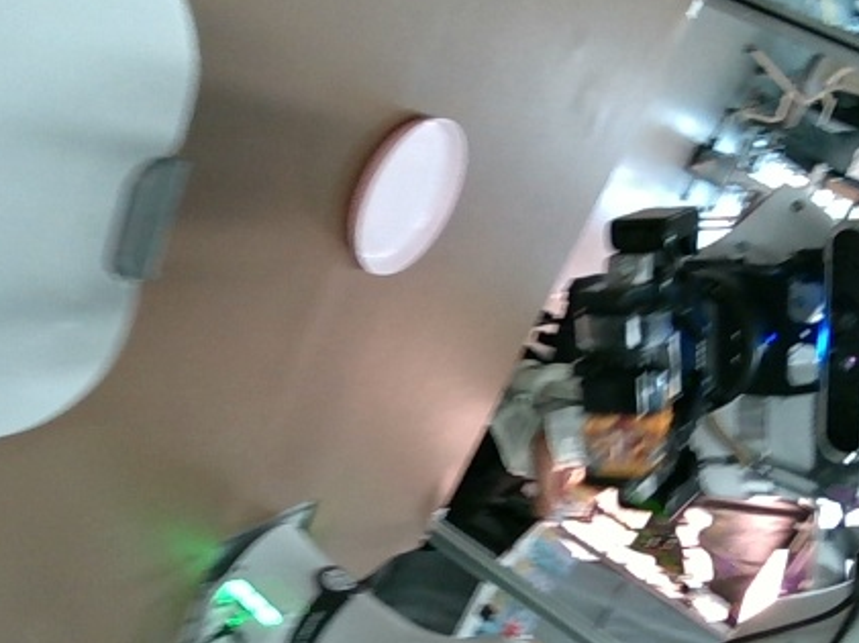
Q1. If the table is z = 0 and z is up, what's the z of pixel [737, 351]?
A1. Roughly 16.4 in.

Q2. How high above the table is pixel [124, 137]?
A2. Roughly 5.7 in.

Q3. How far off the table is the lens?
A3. Roughly 17.2 in.

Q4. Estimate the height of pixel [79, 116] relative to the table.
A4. Roughly 5.7 in.

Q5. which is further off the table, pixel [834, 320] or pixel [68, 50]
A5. Pixel [834, 320].

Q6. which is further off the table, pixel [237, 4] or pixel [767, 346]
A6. Pixel [767, 346].

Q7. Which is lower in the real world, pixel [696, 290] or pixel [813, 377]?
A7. Pixel [696, 290].

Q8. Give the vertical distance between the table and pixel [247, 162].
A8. Roughly 0.0 in.

